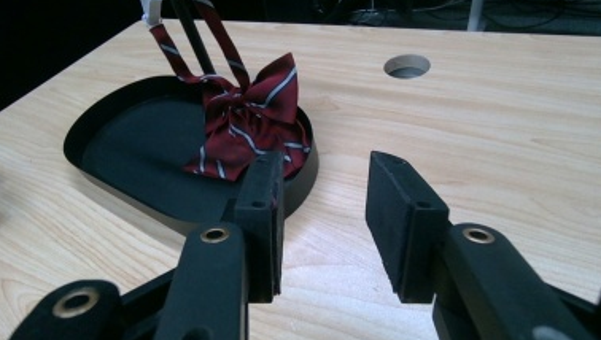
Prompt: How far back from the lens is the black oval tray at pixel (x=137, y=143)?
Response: 385 mm or so.

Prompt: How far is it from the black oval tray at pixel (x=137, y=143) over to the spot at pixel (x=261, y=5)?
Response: 1306 mm or so.

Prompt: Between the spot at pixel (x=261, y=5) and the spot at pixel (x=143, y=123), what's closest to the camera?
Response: I'd say the spot at pixel (x=143, y=123).

